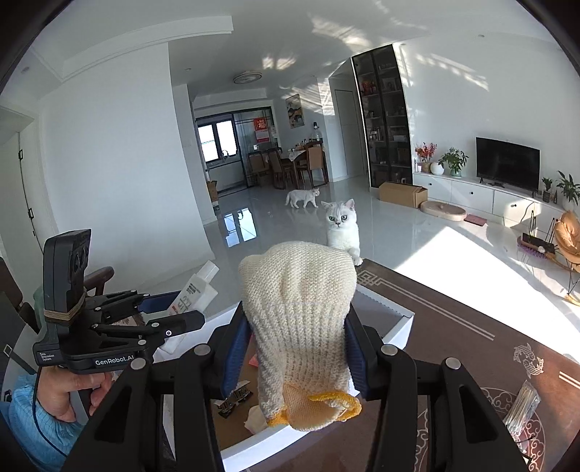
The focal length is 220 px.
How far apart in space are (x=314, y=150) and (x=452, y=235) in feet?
10.352

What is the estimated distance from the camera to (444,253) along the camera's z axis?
155.0cm

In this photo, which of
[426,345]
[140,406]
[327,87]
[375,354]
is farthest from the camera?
[327,87]

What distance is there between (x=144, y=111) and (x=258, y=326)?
2.170 metres

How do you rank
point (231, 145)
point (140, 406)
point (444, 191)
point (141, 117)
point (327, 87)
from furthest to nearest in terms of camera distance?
point (231, 145) > point (327, 87) > point (444, 191) > point (141, 117) > point (140, 406)

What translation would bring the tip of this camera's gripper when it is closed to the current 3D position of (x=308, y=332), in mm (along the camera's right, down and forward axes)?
(5, 0, -36)

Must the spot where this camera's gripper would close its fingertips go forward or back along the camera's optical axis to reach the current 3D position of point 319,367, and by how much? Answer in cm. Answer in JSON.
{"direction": "back", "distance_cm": 3.3}

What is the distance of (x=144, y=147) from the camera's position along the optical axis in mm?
1474

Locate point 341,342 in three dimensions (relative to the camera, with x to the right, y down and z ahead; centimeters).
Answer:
(2.2, 4.2, 9.4)

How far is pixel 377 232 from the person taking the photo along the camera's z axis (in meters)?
2.140

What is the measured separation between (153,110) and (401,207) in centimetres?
298.0

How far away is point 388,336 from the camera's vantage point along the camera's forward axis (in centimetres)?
34.5

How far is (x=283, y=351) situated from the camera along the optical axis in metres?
0.097

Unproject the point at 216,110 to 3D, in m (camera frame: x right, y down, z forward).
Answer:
(-1.809, -3.264, 4.298)

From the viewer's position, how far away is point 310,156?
4079 mm

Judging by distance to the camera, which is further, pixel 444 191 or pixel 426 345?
pixel 444 191

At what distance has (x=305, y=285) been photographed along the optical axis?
94mm

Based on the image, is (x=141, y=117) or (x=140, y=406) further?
(x=141, y=117)

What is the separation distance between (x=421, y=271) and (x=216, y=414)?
1.556 metres

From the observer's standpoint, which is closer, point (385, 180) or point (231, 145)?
point (385, 180)

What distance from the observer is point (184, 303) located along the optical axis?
188 mm

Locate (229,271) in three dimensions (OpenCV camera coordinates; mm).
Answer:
(-601, 203, 2030)

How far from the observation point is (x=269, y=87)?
4.179 metres

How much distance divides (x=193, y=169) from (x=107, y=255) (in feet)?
6.449

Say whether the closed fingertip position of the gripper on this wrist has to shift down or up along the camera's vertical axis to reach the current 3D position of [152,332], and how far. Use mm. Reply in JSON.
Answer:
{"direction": "down", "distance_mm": 28}

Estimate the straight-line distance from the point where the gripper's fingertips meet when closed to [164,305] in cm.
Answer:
16.2

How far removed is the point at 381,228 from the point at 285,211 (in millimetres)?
1568
